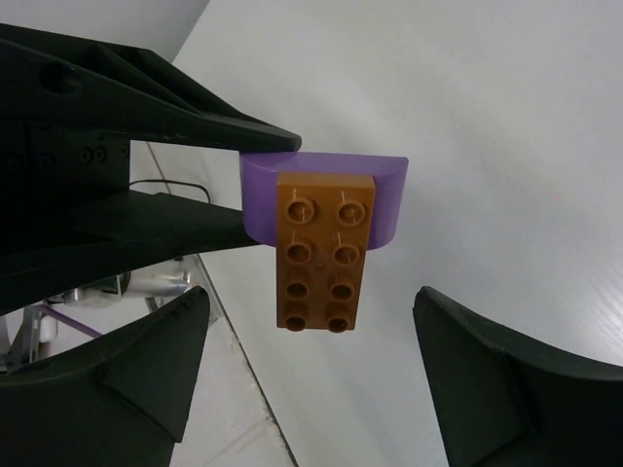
[request] Under 8.7 cm from my fingertips to the purple lego at pixel column 260, row 169?
A. Yes B. No
[reply] A. Yes
[request] whats the distance gripper tips -> the orange lego at pixel column 323, row 208
A. 5 cm B. 22 cm C. 8 cm D. 13 cm
[reply] A. 5 cm
